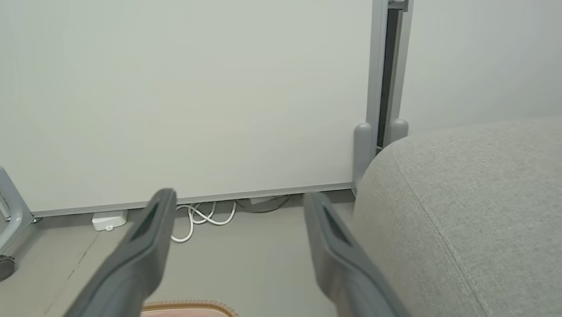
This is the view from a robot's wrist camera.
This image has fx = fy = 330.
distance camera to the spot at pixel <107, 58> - 65.8 cm
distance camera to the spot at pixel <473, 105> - 76.7 cm
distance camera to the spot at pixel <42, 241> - 83.0 cm
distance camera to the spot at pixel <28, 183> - 78.9 cm
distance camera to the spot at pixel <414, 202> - 36.6 cm
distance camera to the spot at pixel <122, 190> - 81.8 cm
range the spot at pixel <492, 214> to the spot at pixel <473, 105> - 54.4 cm
